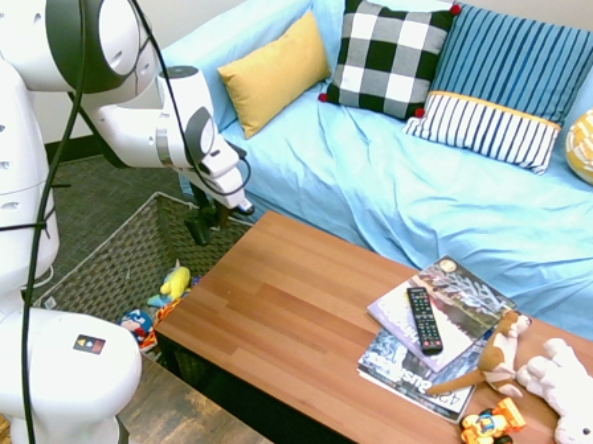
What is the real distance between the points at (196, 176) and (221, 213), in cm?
9.1
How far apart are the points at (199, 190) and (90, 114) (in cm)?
37.8
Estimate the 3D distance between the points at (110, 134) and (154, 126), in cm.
7.4
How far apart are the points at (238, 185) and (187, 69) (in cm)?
22.2
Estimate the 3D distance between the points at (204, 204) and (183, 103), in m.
0.306
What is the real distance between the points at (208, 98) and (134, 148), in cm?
15.8
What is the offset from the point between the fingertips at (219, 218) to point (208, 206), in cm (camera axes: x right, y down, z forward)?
-2.2, -2.5, -0.5
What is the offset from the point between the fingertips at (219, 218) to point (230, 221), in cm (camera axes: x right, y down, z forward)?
2.8, 0.7, -2.1
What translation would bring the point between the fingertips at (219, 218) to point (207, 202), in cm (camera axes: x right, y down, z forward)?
-2.3, -3.3, -1.4
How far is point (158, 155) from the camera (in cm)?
87.5
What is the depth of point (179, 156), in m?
0.874
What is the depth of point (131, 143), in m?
0.867
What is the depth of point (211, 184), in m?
1.048
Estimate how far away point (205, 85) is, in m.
0.915
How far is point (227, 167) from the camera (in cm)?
97.9
